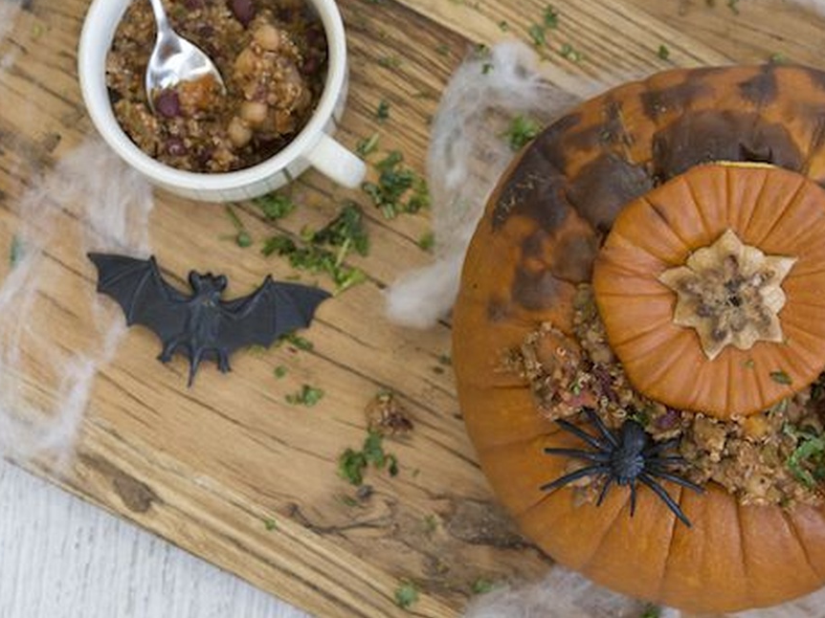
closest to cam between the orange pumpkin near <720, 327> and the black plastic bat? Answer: The orange pumpkin.
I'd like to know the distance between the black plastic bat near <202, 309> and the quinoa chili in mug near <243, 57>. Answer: 4.6 inches.
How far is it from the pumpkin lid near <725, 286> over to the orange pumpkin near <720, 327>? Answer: 0.6 inches.
